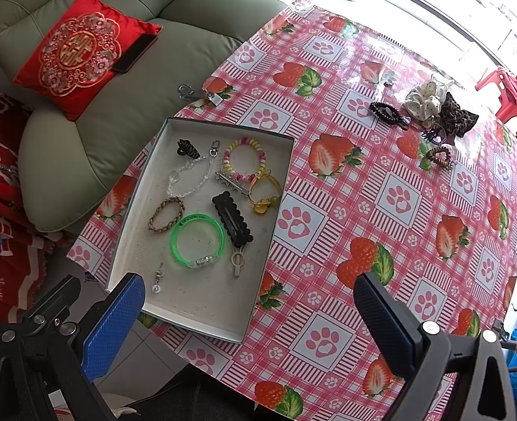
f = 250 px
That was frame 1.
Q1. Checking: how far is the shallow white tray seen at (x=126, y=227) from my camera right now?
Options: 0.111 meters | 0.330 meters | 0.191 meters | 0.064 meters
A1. 0.330 meters

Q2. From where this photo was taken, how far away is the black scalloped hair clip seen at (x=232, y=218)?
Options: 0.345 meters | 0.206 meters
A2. 0.345 meters

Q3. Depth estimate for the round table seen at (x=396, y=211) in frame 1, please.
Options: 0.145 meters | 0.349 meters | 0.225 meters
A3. 0.349 meters

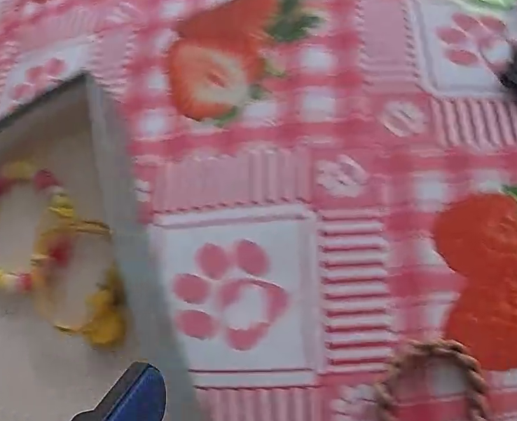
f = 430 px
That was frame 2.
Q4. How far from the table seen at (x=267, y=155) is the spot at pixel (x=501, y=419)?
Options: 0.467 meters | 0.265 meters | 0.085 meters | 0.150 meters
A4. 0.150 meters

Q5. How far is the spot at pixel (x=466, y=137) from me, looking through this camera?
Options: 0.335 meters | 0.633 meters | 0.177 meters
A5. 0.177 meters

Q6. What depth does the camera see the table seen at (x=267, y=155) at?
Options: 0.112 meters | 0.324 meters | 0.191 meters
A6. 0.191 meters

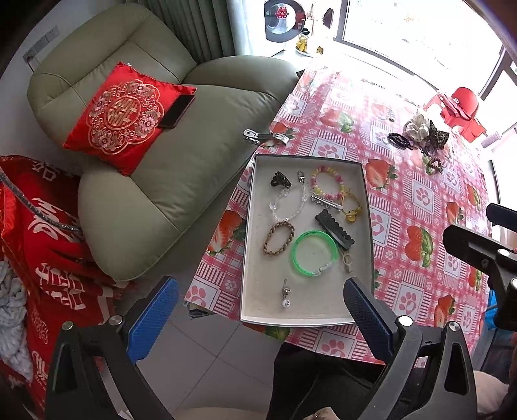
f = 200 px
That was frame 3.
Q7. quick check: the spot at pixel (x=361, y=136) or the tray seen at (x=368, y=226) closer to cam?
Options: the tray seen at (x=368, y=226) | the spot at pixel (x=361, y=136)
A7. the tray seen at (x=368, y=226)

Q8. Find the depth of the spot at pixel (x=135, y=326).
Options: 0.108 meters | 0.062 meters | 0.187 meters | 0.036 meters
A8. 0.062 meters

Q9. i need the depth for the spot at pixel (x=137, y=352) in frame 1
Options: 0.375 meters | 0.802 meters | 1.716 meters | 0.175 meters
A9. 0.802 meters

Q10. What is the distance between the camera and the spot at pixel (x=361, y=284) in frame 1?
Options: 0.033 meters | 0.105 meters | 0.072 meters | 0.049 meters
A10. 0.105 meters

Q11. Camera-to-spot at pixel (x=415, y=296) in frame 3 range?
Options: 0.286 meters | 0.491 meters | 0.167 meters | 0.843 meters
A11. 0.286 meters

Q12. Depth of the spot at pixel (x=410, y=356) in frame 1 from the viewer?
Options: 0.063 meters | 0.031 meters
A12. 0.063 meters

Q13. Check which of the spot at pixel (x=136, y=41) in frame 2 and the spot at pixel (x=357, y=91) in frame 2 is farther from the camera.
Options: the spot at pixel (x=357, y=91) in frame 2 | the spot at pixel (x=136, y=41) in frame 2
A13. the spot at pixel (x=136, y=41) in frame 2

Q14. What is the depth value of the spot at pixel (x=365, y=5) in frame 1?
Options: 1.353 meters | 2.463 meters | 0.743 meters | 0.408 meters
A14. 1.353 meters

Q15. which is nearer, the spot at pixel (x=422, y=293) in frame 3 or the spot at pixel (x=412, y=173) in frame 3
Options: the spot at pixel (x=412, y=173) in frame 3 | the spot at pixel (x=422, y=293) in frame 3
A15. the spot at pixel (x=422, y=293) in frame 3

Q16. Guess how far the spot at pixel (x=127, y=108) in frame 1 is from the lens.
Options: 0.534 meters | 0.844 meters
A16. 0.534 meters

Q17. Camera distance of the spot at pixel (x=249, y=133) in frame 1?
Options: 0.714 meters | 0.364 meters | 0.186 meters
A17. 0.364 meters

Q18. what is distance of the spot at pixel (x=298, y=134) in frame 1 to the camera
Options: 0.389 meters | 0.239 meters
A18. 0.389 meters

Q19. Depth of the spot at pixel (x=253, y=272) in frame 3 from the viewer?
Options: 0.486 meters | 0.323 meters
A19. 0.323 meters

